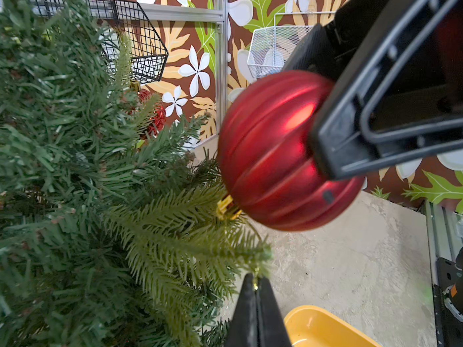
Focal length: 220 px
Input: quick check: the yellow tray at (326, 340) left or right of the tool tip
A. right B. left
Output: A
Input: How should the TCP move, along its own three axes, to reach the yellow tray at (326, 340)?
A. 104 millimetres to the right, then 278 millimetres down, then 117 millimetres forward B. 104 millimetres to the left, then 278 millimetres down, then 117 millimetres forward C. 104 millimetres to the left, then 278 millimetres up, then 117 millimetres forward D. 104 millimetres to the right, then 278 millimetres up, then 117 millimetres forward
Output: A
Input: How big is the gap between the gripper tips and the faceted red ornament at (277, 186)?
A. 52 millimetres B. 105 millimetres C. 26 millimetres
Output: A
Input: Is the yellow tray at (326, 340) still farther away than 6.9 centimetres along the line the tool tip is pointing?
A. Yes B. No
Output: A
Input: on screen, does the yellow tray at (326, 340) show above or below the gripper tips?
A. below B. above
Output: A
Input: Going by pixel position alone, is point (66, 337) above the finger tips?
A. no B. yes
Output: A
